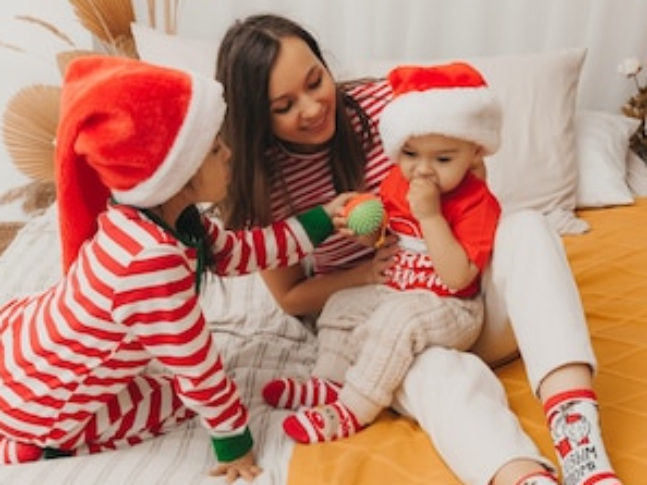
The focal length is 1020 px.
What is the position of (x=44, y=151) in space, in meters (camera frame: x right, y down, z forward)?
(-0.68, -0.22, 2.56)

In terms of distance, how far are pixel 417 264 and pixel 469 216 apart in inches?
5.0

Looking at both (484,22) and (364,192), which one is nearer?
(364,192)

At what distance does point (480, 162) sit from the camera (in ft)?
5.30

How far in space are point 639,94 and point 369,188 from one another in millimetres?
1081

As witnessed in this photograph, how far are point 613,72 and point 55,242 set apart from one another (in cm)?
150

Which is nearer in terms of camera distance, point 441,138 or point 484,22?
point 441,138

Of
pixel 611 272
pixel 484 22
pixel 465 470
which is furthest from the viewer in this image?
pixel 484 22

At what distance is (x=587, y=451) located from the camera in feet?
4.25

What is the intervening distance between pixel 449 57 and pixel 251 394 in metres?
1.33

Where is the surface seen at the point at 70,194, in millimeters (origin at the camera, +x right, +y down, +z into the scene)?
(-336, -64, 1400)

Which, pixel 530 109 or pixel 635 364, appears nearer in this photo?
pixel 635 364

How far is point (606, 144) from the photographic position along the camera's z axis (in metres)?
2.41

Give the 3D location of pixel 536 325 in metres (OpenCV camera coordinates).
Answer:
(0.30, 0.12, 1.43)

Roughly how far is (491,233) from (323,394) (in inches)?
14.4

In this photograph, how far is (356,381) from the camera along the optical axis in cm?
154

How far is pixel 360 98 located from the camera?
1.88 meters

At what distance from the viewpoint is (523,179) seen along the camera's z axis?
87.7 inches

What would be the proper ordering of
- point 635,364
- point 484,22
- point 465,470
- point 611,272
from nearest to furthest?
point 465,470 < point 635,364 < point 611,272 < point 484,22

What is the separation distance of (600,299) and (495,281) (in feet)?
1.39

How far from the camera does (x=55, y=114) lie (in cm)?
255

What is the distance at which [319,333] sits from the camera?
1.72 meters

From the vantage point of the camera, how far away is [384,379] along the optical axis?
152 centimetres
